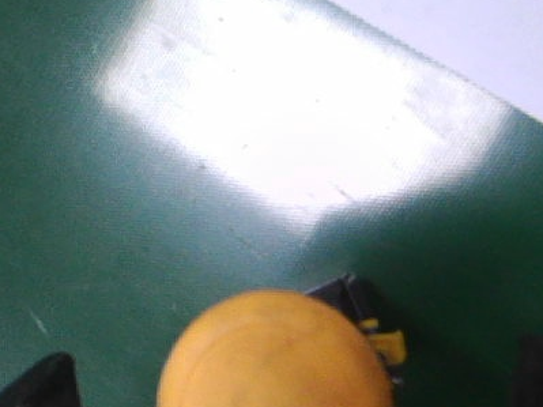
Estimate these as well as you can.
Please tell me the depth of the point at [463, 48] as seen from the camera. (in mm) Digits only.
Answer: 239
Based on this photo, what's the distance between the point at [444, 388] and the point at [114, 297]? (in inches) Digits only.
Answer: 3.6
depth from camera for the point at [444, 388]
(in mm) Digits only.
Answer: 167
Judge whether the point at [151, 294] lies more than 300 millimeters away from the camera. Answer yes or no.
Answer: No.
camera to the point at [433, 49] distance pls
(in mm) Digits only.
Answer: 240
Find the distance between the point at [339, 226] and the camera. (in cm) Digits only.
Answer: 17.4
